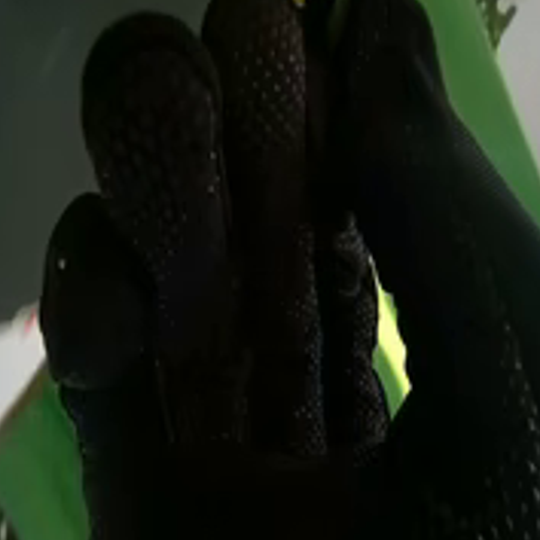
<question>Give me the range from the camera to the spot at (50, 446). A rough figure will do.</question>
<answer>Approx. 121cm</answer>
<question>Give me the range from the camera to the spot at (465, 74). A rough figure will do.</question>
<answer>Approx. 130cm</answer>
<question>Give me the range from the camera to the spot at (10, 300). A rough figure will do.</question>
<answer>Approx. 24cm</answer>
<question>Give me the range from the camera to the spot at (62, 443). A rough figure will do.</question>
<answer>Approx. 122cm</answer>
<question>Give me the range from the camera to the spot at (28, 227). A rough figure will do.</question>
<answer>Approx. 21cm</answer>
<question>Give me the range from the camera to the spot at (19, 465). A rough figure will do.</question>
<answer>Approx. 118cm</answer>
